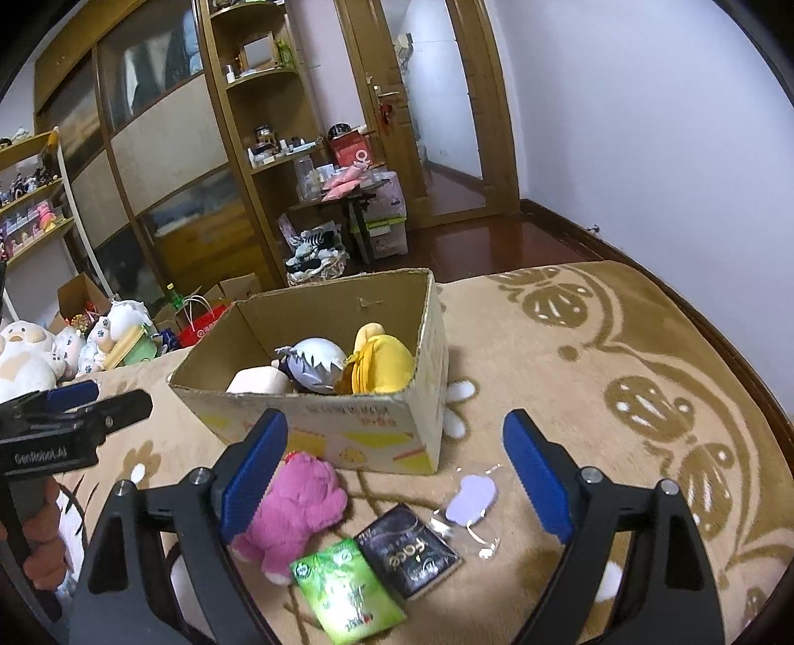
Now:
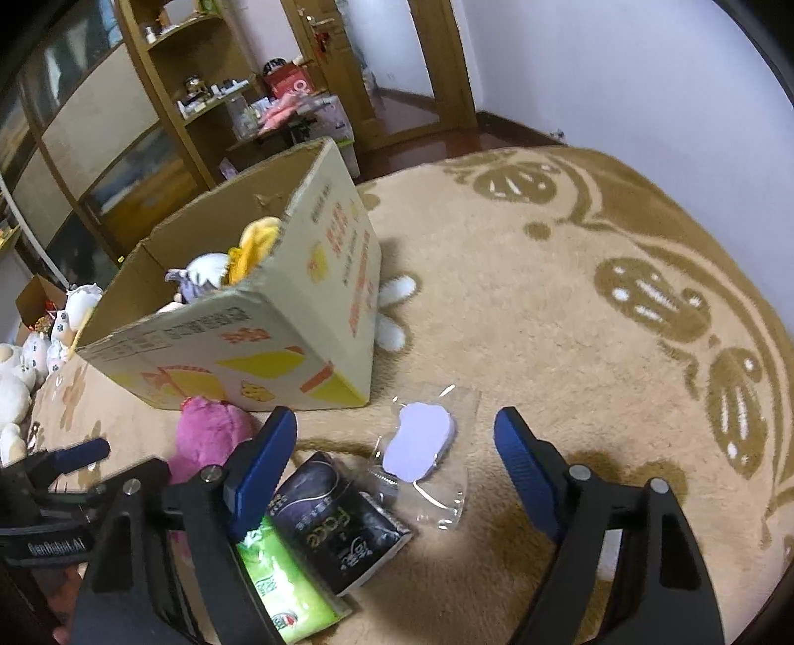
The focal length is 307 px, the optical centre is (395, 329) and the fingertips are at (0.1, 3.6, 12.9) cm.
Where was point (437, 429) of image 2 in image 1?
[486, 493]
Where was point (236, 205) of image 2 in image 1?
[338, 300]
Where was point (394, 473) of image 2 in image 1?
[453, 519]
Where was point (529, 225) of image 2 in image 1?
[562, 348]
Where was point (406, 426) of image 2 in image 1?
[464, 490]
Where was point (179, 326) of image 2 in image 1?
[327, 407]
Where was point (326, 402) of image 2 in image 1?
[405, 469]
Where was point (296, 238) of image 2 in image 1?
[422, 364]
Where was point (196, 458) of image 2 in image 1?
[296, 498]
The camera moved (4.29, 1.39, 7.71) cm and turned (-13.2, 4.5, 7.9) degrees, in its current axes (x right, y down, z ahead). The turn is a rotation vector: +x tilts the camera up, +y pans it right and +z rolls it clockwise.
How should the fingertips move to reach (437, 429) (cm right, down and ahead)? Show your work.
Same point in image 1: (486, 493)
Lens distortion: too large to triangulate
Depth by eye ≈ 14.7 cm
Right of the camera ≈ 2.1 cm
Down from the camera ≈ 5.0 cm
Offset = (right, down, depth) - fingertips = (2.1, 5.0, 14.7) - (0.1, 3.6, 12.9) = (2.0, 1.4, 1.8) cm
Is that point where the fingertips would close? maybe
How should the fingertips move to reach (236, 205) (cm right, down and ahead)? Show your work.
Same point in image 1: (338, 300)
Lens distortion: too large to triangulate
Depth by eye ≈ 21.7 cm
Right of the camera ≈ -13.3 cm
Down from the camera ≈ -10.4 cm
Offset = (right, down, depth) - fingertips = (-13.3, -10.4, 21.7) - (0.1, 3.6, 12.9) = (-13.4, -14.0, 8.8) cm
Is that point where the fingertips would close? no
